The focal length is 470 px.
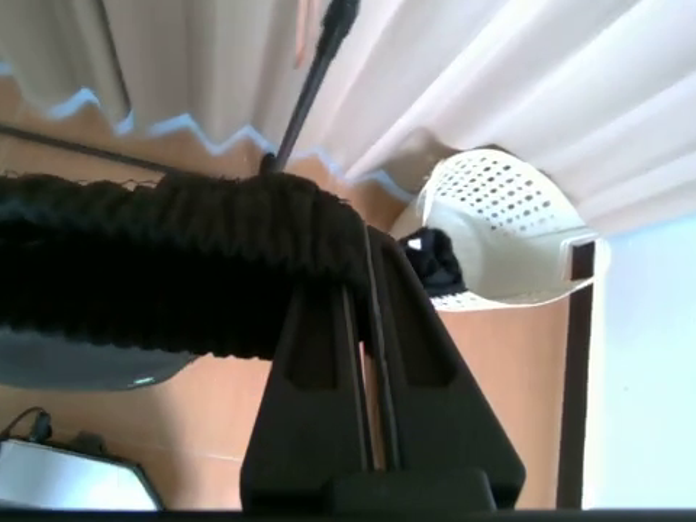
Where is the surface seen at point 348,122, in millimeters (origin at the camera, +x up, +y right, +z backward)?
(341, 0, -1165)

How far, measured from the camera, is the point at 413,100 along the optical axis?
3.136 ft

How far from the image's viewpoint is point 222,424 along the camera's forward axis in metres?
1.16

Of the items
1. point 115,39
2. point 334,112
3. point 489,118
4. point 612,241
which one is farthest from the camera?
point 612,241

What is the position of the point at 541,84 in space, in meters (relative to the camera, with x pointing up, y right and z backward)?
(0.315, 0.344, -0.863)

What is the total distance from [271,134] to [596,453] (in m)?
1.22

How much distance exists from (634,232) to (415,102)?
82.1cm

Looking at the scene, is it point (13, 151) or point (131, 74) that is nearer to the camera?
point (131, 74)

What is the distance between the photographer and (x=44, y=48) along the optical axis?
0.99m

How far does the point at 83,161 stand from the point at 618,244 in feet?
4.93

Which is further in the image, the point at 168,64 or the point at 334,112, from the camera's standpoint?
the point at 334,112

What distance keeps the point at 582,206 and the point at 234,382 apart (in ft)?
3.35

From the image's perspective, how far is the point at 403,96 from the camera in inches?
38.13

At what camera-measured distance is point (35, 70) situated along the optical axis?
3.402 ft

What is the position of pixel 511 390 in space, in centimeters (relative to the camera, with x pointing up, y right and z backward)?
(-38.0, 47.5, -141.3)

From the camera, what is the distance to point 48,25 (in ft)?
3.09

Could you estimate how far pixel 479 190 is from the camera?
4.370ft

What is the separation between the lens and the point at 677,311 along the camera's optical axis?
1199 millimetres

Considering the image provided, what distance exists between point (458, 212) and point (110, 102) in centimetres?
99.0

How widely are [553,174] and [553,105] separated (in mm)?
294

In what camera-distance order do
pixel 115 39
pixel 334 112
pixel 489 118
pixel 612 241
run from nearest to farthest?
pixel 115 39
pixel 489 118
pixel 334 112
pixel 612 241

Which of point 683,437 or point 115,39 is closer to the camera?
point 115,39

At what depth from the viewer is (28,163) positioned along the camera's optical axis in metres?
1.14
